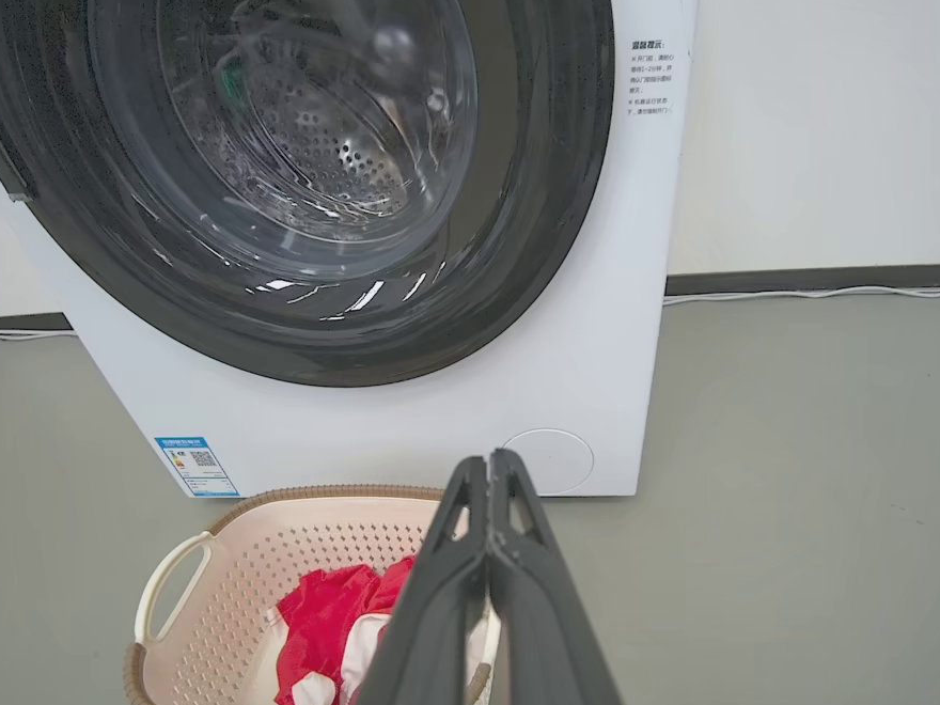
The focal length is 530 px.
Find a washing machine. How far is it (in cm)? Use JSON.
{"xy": [335, 183], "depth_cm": 48.8}
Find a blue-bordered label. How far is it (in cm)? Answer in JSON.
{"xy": [188, 452], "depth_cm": 69.1}
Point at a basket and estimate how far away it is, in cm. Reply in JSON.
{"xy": [293, 532], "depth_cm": 58.4}
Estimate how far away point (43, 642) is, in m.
0.63
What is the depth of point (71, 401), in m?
1.07
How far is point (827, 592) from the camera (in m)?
0.57
